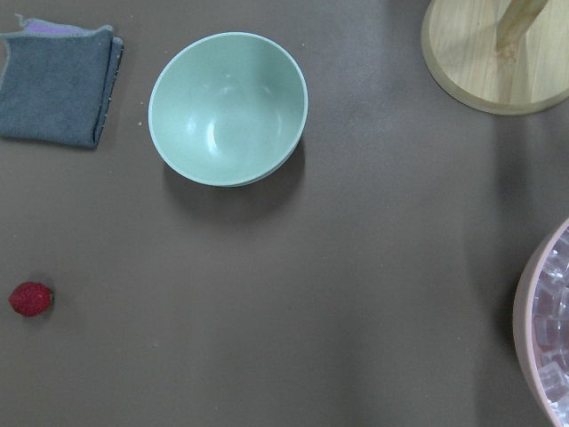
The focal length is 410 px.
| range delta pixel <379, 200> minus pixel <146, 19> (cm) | -6.7 |
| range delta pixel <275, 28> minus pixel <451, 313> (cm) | 7.0 |
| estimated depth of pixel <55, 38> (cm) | 42.9 |
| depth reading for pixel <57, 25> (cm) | 43.3 |
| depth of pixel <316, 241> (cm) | 36.4 |
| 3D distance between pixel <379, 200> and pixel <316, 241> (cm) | 6.6 |
